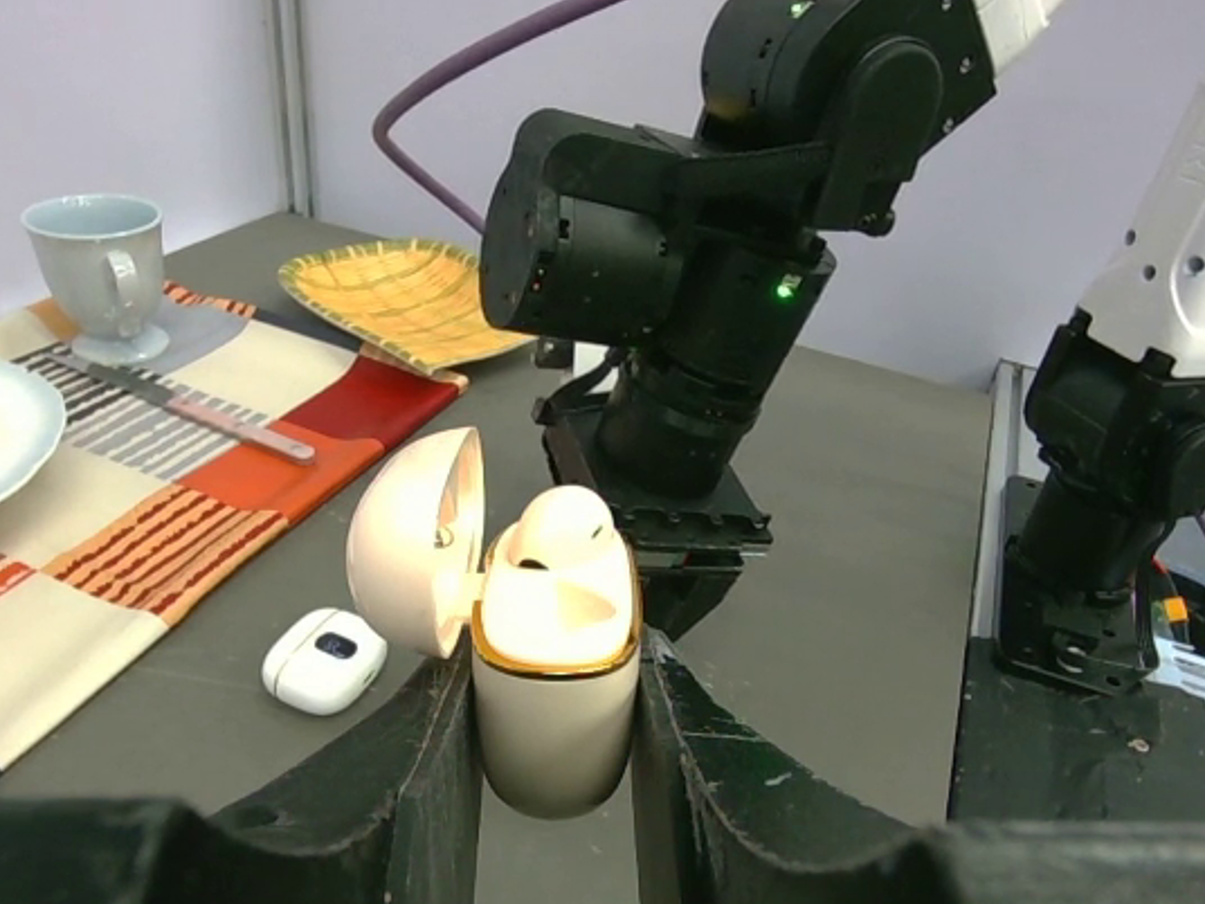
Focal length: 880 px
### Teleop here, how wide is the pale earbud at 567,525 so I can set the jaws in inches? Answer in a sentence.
That'd be about 0.6 inches.

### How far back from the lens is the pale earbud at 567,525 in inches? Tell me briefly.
5.2 inches or so.

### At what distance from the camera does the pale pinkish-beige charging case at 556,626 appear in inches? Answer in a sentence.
Its depth is about 4.5 inches.

